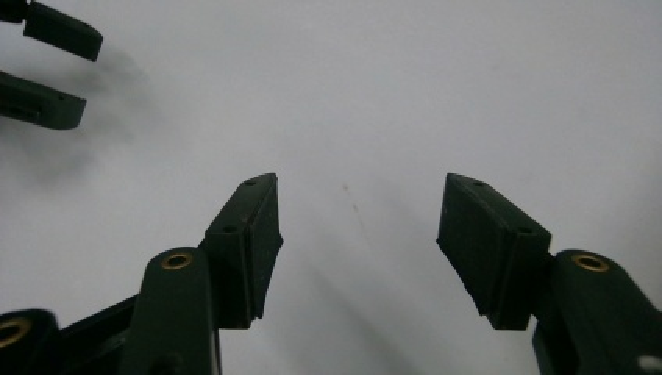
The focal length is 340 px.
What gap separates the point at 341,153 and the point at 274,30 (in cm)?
14.3

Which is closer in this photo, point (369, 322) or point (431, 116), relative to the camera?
point (369, 322)

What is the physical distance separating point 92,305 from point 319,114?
160mm

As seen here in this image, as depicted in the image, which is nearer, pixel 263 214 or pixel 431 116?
pixel 263 214

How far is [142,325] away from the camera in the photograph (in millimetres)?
53

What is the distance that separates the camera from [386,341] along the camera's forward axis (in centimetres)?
14.6

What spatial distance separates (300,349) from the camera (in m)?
0.146

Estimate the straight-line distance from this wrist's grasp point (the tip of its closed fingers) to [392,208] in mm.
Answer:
72

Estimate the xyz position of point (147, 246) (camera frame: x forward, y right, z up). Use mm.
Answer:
(176, -95, -31)

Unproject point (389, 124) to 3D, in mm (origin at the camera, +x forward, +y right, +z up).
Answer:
(213, 37, 39)

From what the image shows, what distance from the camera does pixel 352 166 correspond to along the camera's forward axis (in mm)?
197

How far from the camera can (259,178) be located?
3.94 inches

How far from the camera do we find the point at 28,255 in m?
0.175

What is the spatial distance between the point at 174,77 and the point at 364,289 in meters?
0.208

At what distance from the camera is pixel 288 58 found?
0.841 ft

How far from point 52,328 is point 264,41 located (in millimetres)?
255

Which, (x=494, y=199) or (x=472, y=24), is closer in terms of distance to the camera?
(x=494, y=199)

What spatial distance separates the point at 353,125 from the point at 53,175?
0.609 feet

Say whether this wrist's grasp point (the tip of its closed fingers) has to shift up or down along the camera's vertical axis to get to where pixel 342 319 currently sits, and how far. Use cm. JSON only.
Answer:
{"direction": "down", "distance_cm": 5.3}

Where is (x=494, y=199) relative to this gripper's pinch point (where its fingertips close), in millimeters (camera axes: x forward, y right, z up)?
(-27, 32, 4)

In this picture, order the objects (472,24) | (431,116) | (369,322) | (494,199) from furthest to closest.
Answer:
(472,24) > (431,116) > (369,322) > (494,199)

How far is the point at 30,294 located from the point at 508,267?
8.18 inches

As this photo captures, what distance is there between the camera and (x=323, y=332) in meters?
0.149

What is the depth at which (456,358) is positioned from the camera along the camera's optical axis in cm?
14.1

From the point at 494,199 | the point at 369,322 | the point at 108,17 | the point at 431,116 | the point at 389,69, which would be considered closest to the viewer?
the point at 494,199

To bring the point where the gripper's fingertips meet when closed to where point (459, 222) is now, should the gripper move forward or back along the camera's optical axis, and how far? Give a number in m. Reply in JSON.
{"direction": "back", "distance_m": 0.019}

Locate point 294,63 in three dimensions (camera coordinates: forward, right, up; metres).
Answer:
(0.253, -0.027, 0.092)
